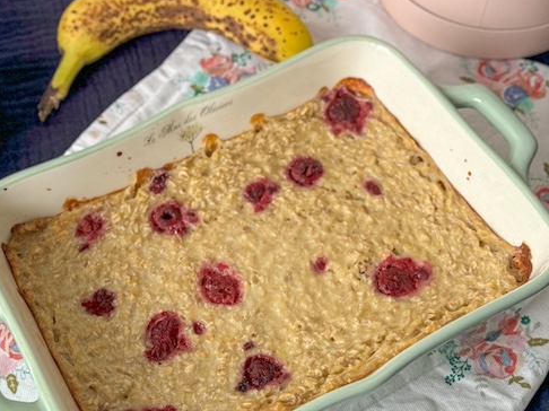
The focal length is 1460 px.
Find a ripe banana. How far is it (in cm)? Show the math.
Location: (170, 10)
Edges: (59, 33), (285, 3)
Apparent size = sqrt((285 - 59)^2 + (33 - 3)^2) = 228 px
Real size ≈ 15.3 cm
Depth = focal length * real size / apparent size = 1460 * 15.3 / 228 = 98.0 cm
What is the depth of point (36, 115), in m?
0.96
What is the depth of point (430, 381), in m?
0.83
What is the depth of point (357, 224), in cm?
85.5
